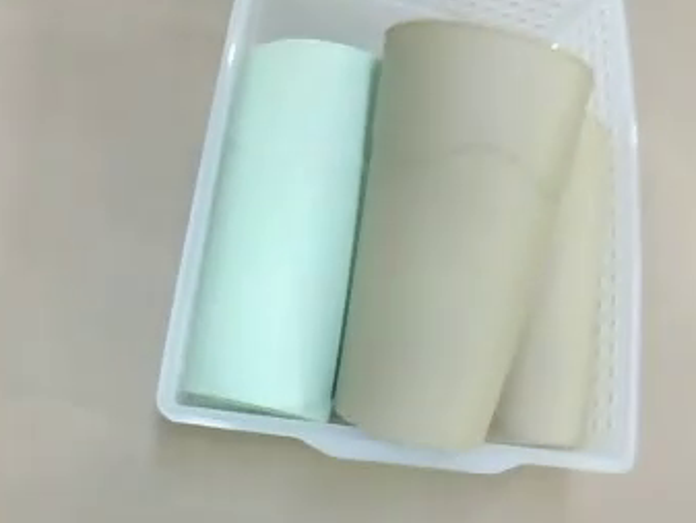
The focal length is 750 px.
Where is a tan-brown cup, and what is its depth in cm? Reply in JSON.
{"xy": [480, 104], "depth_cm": 25.2}
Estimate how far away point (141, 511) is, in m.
0.34
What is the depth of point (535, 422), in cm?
31.6
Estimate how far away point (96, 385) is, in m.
0.36
